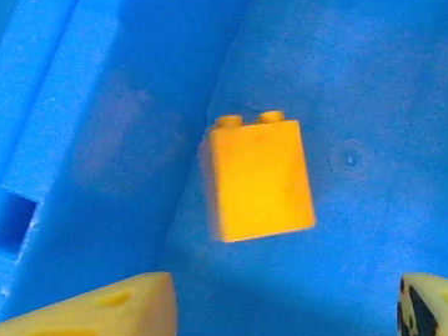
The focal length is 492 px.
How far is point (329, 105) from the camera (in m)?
0.21
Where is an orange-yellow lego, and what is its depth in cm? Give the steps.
Pixel: (257, 177)
Opposite edges: (247, 124), (265, 236)
Apparent size = √((265 - 247)² + (236 - 124)²) = 113 px
Physical size ≈ 4.0 cm
Distance from the camera = focal length · physical size / apparent size = 492 · 4.0 / 113 = 17.4 cm
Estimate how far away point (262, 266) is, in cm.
19.9
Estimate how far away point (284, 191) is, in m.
0.17
